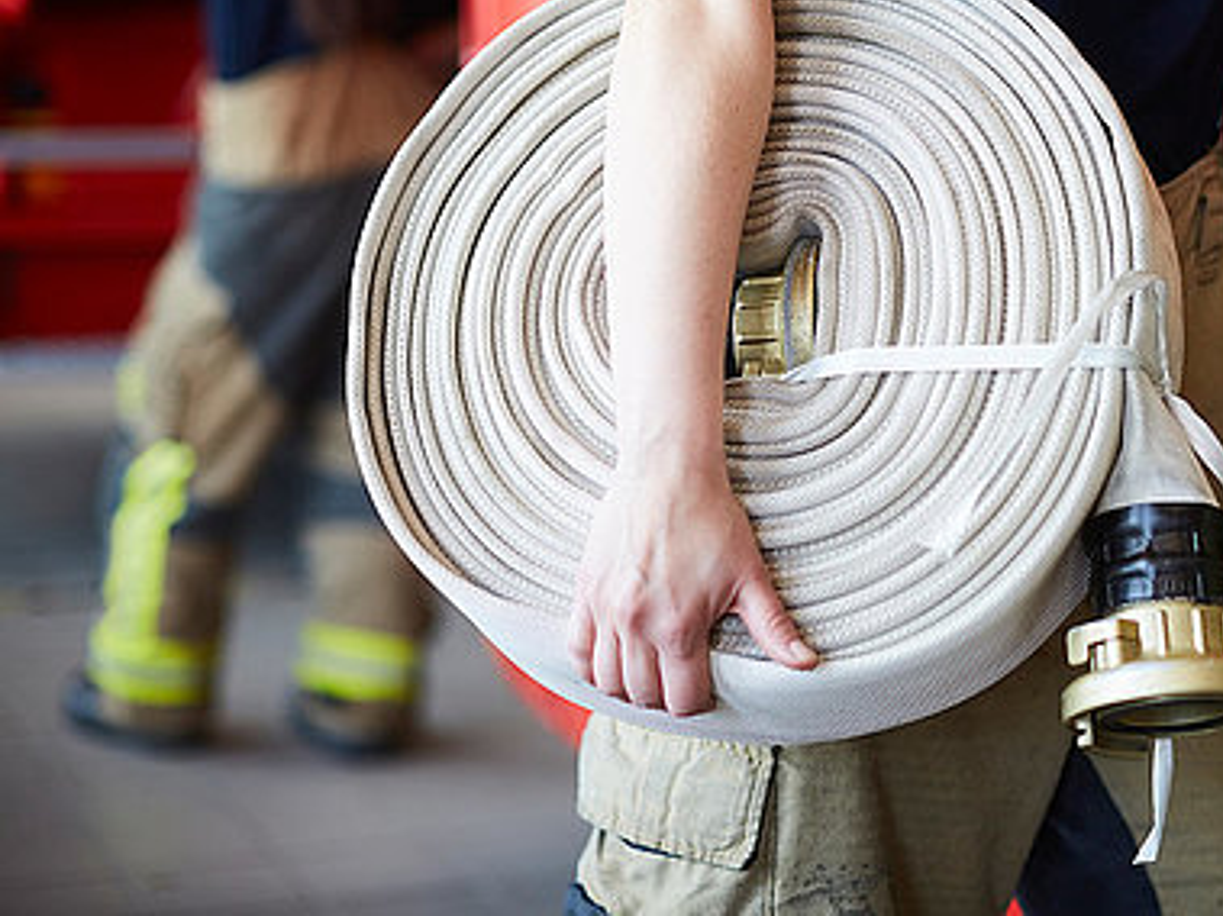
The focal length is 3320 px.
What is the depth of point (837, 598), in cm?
178.7
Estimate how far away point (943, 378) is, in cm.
183.5
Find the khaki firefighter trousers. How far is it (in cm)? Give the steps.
Position in the image: (259, 411)
Edge pixels: (195, 733), (298, 62)
Span in pixels = sqrt((298 - 195)^2 + (733 - 62)^2) = 679 px
True span ≈ 81.5 cm
Depth = focal length * true span / span in pixels = 3320 * 81.5 / 679 = 398.5 cm
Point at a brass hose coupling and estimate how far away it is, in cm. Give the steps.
Position in the image: (1160, 633)
Edge pixels: (1143, 749), (1166, 504)
Span in pixels = sqrt((1166 - 1143)^2 + (749 - 504)^2) = 246 px
True span ≈ 13.1 cm
Depth = focal length * true span / span in pixels = 3320 * 13.1 / 246 = 176.8 cm
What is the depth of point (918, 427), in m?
1.824
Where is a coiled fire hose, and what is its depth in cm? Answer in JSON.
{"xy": [872, 375], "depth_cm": 184.7}
